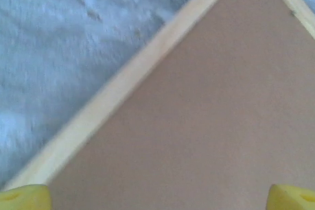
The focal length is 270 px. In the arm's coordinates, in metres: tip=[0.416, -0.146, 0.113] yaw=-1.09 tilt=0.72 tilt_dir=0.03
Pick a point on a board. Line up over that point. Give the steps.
Board: at (220, 140)
Where the gripper would land: (108, 175)
Offset right in the image: about 0.090 m
Offset up in the image: about 0.025 m
Image right, in the arm's axes = (cos(yaw), sin(yaw)) = (cos(-1.09), sin(-1.09)) = (0.462, -0.887)
Image up, in the arm's axes = (-sin(yaw), cos(yaw)) = (0.887, 0.462)
Move = offset right * image right + offset up * image up = 0.090 * (0.462, -0.887) + 0.025 * (0.887, 0.462) = (0.064, -0.068) m
New position = tip + move = (0.416, -0.146) + (0.064, -0.068) = (0.480, -0.214) m
Distance to move = sqrt(0.064^2 + (-0.068)^2) = 0.093 m
Already lined up (within 0.02 m)? 0.093 >= 0.02, so no
